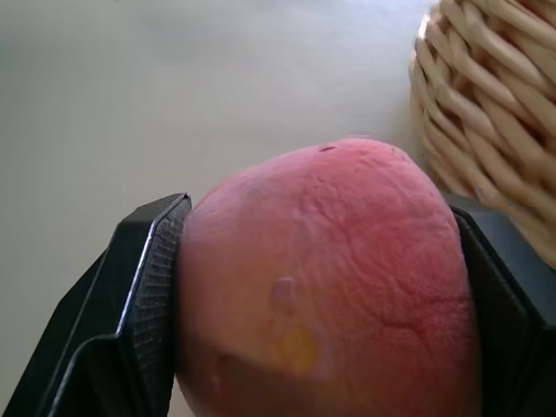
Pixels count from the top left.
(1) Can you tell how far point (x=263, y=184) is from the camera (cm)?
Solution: 7.6 centimeters
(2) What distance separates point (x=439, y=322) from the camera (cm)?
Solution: 6.5 centimeters
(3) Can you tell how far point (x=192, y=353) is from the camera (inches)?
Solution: 2.8 inches
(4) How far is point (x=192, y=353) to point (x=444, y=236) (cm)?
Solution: 4.5 centimeters
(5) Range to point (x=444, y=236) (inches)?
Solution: 2.8 inches
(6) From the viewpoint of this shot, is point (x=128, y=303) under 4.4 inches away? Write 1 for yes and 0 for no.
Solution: 1
